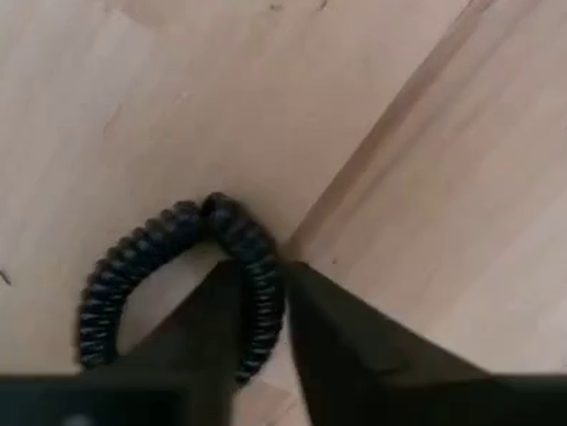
The point at (566,36) — depth? Give it in centimetres. Just the number.
=> 10.4
What's the distance to the black keychain at pixel (168,266) from the camera position? Give it in centimetres. Just the number.
=> 10.5
From the camera, how far is the point at (307,362)? Give it in centimetres. Just the number.
=> 8.9
Does the camera see the point at (251,353) at a greater distance than the point at (354,355)? Write 1 for yes and 0 for no.
=> 1
Estimate how far from the lens the point at (234,326) is. Give it in centimetres. Just the number.
=> 8.2
